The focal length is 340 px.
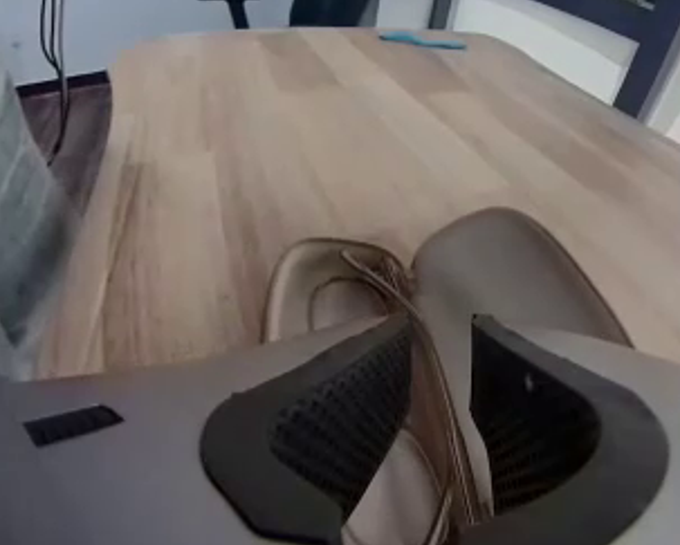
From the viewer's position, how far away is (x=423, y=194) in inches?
10.07

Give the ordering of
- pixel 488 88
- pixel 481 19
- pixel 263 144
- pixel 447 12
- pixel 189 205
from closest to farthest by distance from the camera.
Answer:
pixel 189 205 → pixel 263 144 → pixel 488 88 → pixel 481 19 → pixel 447 12

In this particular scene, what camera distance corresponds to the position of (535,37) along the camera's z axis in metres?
0.745

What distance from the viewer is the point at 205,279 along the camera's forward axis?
0.680ft

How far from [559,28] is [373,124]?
2.820 ft

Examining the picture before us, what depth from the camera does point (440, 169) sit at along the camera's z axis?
0.903 feet

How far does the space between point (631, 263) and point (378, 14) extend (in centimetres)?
125.7

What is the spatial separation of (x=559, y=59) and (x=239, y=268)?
1.038m

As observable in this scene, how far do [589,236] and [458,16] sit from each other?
1.275 metres

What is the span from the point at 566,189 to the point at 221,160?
0.310 metres

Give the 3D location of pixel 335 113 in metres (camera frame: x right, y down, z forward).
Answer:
(-0.011, -0.162, 0.328)

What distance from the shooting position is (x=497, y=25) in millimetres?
862

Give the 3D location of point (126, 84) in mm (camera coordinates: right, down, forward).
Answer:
(-271, -200, 355)

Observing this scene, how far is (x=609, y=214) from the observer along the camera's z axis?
0.790 ft

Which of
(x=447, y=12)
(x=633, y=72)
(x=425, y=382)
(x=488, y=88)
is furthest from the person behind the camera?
(x=447, y=12)

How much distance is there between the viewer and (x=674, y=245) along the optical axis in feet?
0.702

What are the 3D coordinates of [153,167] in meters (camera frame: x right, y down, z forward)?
(-0.155, -0.075, 0.266)

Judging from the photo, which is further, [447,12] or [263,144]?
[447,12]

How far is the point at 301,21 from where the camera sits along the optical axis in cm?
103.1

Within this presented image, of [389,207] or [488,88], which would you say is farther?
[488,88]

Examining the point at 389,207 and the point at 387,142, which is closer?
the point at 389,207

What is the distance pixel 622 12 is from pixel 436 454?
963mm

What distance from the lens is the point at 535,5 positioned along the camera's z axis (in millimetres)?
686
